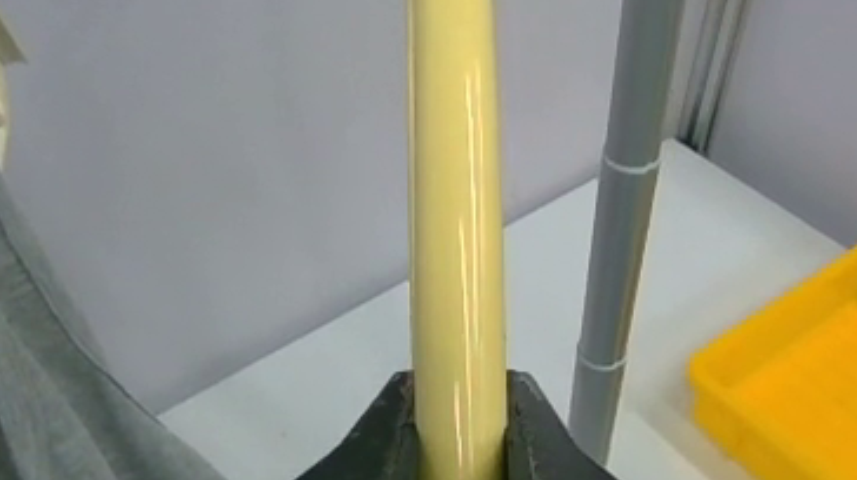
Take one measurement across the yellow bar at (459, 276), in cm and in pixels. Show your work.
True size ≈ 1.2 cm
Edges: (410, 278), (502, 276)
Size in the image = √((502 − 410)² + (278 − 276)²) = 92 px
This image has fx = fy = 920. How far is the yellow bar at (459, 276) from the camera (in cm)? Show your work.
Distance from the camera = focal length × true size / size in the image = 920 × 1.2 / 92 = 12.0 cm
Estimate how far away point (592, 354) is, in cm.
42.0
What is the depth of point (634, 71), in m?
0.306
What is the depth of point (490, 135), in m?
0.126
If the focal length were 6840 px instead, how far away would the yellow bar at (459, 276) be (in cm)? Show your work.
Distance from the camera = focal length × true size / size in the image = 6840 × 1.2 / 92 = 89.2 cm
